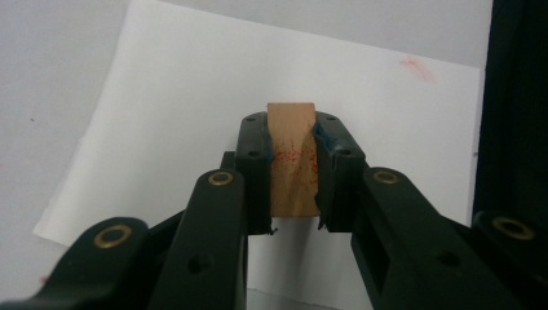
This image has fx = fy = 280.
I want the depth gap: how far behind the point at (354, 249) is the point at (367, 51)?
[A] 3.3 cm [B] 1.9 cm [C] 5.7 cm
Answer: A
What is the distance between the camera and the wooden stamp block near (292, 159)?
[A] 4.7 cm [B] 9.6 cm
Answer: B
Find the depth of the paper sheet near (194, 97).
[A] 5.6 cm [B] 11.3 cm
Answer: B
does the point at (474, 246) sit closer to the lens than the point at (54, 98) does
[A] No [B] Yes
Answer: B
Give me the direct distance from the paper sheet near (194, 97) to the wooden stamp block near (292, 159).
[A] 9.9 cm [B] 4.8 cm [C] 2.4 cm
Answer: B
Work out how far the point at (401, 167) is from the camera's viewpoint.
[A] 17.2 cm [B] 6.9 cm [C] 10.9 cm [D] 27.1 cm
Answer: C
